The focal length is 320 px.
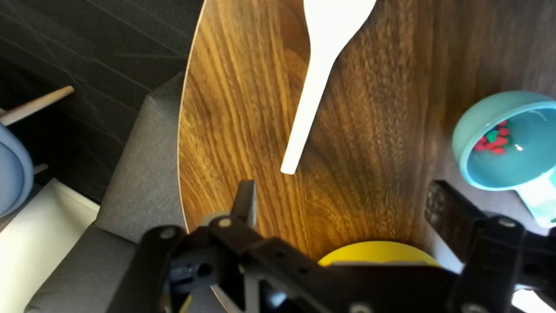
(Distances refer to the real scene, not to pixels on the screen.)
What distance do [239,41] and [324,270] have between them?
0.498ft

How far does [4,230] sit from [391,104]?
1875 millimetres

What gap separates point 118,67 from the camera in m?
1.356

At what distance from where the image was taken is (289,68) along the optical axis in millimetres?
200

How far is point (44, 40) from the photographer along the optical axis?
1.326 m

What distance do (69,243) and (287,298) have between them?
1.877 m

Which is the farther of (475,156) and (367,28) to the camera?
(475,156)

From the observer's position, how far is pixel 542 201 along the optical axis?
0.217 meters

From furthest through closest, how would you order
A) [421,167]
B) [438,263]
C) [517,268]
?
1. [438,263]
2. [421,167]
3. [517,268]

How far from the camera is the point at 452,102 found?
0.669 feet

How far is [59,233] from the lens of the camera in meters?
1.590

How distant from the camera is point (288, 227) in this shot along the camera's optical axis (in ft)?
0.912

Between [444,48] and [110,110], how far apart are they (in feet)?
5.146

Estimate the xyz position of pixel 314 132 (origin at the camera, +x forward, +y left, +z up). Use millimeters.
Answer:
(224, -24, 18)

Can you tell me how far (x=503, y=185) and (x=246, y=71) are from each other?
17.7cm

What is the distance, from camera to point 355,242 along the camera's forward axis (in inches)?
11.06

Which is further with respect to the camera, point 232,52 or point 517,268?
point 232,52

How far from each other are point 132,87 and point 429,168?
4.679 feet

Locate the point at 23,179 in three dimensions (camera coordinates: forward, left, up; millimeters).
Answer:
(1287, 1039, -89)

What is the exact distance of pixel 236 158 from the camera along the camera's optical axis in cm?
24.2

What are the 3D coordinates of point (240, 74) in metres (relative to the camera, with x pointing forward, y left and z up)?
(0.205, 0.026, 0.053)

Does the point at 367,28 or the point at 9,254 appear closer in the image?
the point at 367,28

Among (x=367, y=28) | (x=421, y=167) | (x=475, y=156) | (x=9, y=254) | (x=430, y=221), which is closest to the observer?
(x=430, y=221)
